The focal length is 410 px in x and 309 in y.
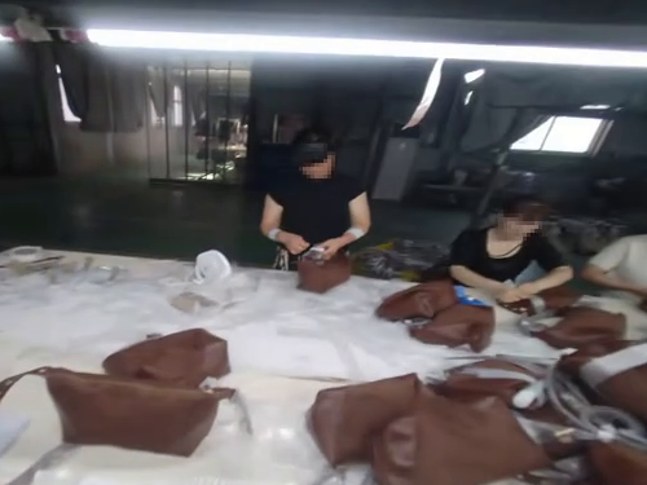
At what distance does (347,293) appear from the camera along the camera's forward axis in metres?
1.70

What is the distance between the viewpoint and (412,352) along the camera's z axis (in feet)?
4.16

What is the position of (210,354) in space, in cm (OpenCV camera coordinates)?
(-28.4, 38.0, 96.7)

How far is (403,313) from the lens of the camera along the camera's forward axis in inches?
57.39

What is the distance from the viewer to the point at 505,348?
1386mm

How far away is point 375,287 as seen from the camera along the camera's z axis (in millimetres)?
1899

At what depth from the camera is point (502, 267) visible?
83.61 inches

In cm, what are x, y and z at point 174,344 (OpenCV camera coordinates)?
(-39.0, 35.8, 99.3)

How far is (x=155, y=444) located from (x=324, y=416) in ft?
1.15

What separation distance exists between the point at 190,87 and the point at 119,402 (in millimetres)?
8858

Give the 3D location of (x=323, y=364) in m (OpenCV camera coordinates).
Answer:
(-0.004, 0.466, 1.143)

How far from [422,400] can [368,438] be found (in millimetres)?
187

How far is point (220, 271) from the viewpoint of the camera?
1.52 m

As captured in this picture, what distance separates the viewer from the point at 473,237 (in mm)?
2315

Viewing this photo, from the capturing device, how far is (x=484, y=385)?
962 mm
